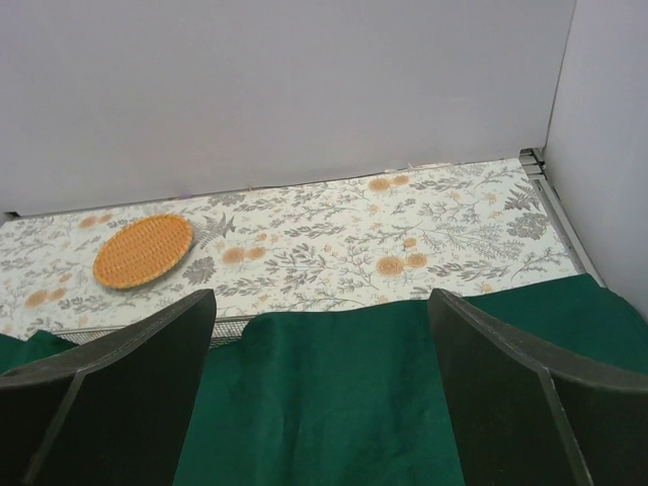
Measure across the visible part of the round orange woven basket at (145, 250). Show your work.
True size ≈ 17.9 cm
Opposite edges: (94, 275), (191, 227)
Apparent size = √((191 - 94)² + (275 - 227)²) = 108 px
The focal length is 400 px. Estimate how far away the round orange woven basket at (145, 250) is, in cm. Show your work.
Distance from the camera = focal length × true size / apparent size = 400 × 17.9 / 108 = 66.3 cm
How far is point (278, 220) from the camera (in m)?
0.715
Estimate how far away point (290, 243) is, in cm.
66.5
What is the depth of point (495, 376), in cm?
9.2
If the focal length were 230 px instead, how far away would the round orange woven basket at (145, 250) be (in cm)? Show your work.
Distance from the camera = focal length × true size / apparent size = 230 × 17.9 / 108 = 38.1 cm
